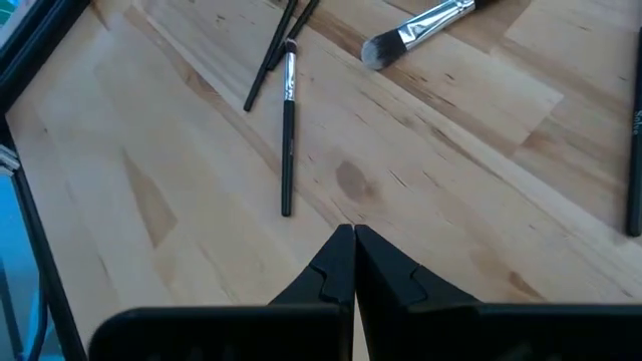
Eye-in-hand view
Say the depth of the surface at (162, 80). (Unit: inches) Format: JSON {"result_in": 12.2}
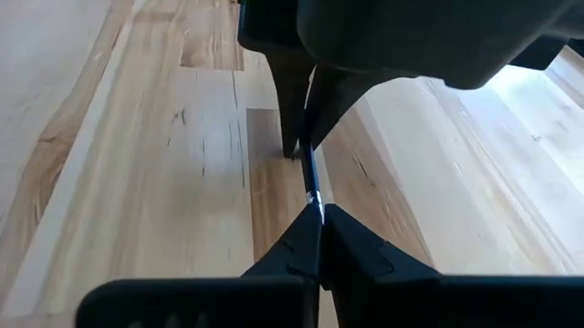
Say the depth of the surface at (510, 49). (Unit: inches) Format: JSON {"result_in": 2.4}
